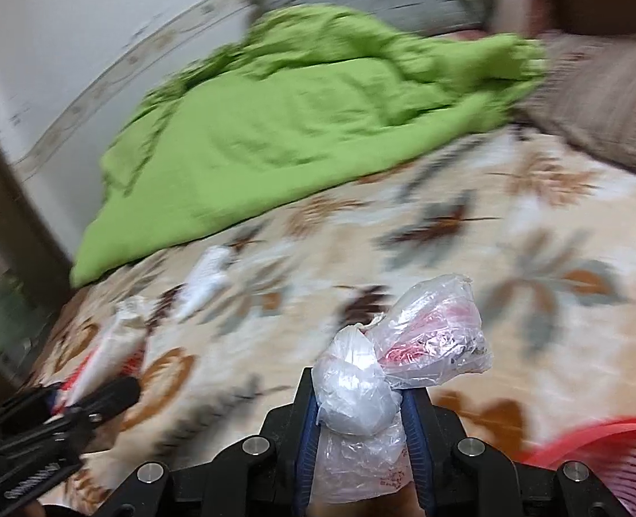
Operator: Tell me how far into the scene the spot at (304, 414) sits, measured from the camera. Measure in inches. Digits only.
Robot: 3.7
Operator: the spot at (472, 201) or the spot at (311, 404) nearer to camera
Robot: spot at (311, 404)
Operator: Tell me the distance from the viewpoint to the spot at (410, 440). Measure in inches. Digits only.
Robot: 3.4
Operator: Is the gap between the camera and the spot at (444, 202) smaller than 8in?
Robot: nope
Operator: Depth of the spot at (513, 178) from the viewer in inches? Digits only.
Robot: 16.8
Operator: how far away is the spot at (243, 136) from the spot at (513, 178)
Measure in inches. Digits only.
Robot: 22.6
